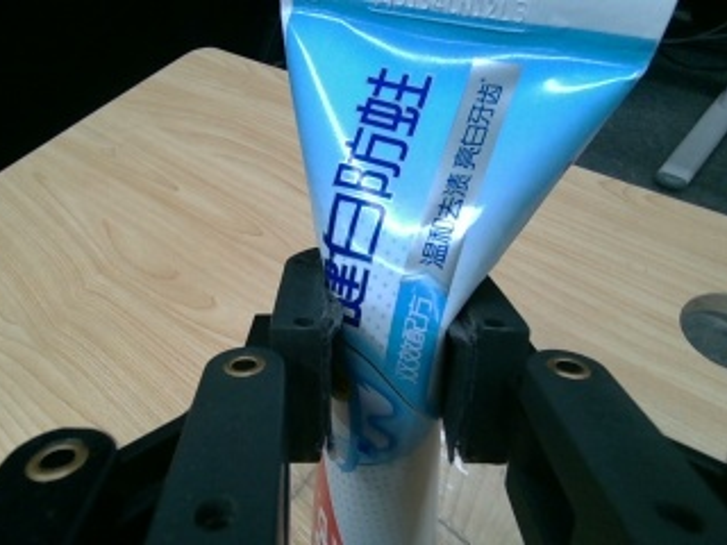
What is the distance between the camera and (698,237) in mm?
312

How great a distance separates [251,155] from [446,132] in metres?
0.359

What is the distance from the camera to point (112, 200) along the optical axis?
0.395m

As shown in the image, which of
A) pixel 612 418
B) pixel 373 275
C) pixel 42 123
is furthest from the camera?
pixel 42 123

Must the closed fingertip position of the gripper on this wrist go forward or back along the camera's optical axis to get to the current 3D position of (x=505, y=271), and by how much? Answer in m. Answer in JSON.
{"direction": "forward", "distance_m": 0.198}

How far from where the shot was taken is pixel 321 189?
0.282ft

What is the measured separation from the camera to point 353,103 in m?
0.081

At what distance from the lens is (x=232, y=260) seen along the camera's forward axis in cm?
34.0

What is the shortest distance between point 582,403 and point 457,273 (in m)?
0.026

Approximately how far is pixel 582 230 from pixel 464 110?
27.8cm

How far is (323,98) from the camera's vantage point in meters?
0.083

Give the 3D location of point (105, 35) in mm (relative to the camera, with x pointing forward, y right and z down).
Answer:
(719, -389, -358)

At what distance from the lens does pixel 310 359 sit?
77 mm

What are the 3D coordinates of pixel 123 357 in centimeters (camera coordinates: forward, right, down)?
(29.9, -14.9, 5.3)

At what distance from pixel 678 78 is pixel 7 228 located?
1699mm

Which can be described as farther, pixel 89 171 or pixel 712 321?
pixel 89 171

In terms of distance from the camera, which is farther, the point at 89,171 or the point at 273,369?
the point at 89,171

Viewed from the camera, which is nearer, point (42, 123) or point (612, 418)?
point (612, 418)

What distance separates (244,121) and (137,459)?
0.423 meters

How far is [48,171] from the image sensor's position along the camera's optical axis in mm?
430

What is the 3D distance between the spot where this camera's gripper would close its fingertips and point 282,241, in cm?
24.3

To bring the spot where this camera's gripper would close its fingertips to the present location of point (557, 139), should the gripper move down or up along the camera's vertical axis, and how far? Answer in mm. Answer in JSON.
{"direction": "up", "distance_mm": 26}

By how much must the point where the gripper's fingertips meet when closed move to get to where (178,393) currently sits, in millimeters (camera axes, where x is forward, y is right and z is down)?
(167, -110, 64)

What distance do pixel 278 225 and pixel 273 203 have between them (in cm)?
2.5

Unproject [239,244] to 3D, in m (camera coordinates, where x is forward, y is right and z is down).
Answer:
(0.349, -0.089, -0.020)

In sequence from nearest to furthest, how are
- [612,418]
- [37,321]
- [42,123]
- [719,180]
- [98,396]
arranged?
[612,418]
[98,396]
[37,321]
[42,123]
[719,180]

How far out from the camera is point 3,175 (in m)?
0.435
